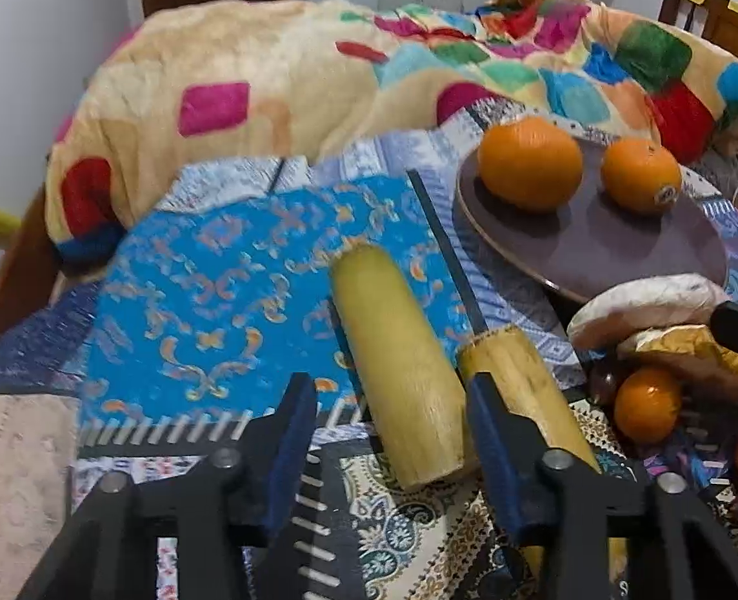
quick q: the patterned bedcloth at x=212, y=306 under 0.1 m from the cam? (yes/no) No.
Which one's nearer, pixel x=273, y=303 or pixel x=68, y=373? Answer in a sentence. It's pixel x=273, y=303.
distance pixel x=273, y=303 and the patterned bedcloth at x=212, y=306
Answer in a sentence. I'd say 0.034 m.
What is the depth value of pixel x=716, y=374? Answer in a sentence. The depth is 0.110 m.
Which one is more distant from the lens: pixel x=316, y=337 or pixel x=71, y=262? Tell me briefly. Probably pixel x=71, y=262.
